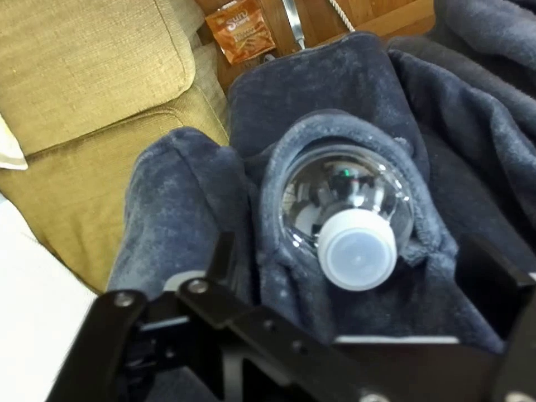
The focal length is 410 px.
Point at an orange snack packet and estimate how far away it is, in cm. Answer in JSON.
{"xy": [237, 25], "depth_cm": 106.4}
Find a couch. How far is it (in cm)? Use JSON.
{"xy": [99, 66], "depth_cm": 68.0}
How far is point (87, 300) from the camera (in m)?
0.97
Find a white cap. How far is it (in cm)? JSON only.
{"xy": [357, 239], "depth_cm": 14.3}
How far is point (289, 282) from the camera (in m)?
0.19
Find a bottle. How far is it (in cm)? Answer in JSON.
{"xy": [324, 230], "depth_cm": 14.8}
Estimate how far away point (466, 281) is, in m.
0.15
